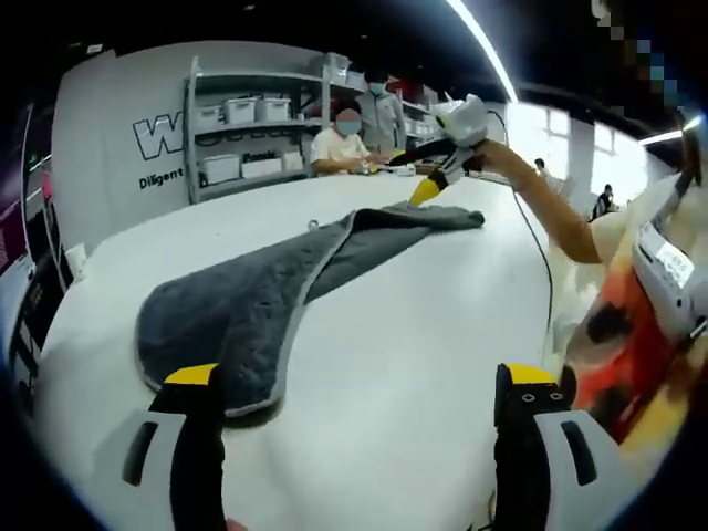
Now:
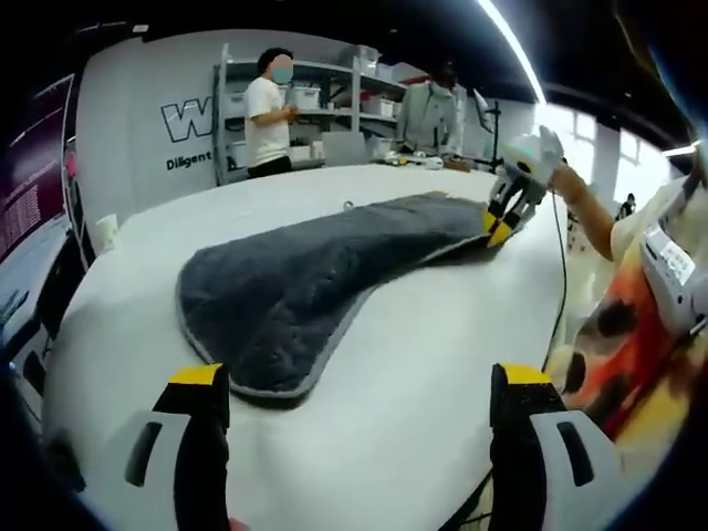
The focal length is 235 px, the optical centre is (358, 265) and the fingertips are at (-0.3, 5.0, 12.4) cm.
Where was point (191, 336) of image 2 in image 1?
[149, 380]
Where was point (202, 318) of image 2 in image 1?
[160, 360]
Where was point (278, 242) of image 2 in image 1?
[236, 273]
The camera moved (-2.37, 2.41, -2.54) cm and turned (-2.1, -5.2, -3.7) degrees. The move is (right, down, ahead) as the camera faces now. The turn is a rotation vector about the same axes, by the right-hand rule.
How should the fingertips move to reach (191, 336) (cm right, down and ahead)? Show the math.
Same point in image 1: (149, 380)
Lens distortion: too large to triangulate
Estimated depth ≈ 17.1 cm
Right of the camera ≈ -15.6 cm
Down from the camera ≈ 6.7 cm
Offset = (right, down, depth) − fingertips = (-15.6, 6.7, 17.1) − (-0.3, 5.0, 12.4) = (-15.3, 1.7, 4.7) cm
If I closed now, would that point be between the fingertips? no
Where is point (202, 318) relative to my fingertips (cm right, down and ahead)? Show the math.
Same point in image 1: (160, 360)
Lens distortion: too large to triangulate
Estimated depth ≈ 18.9 cm
Right of the camera ≈ -15.3 cm
Down from the camera ≈ 5.2 cm
Offset = (right, down, depth) − fingertips = (-15.3, 5.2, 18.9) − (-0.3, 5.0, 12.4) = (-15.0, 0.2, 6.5) cm
If I closed now, would that point be between the fingertips? no
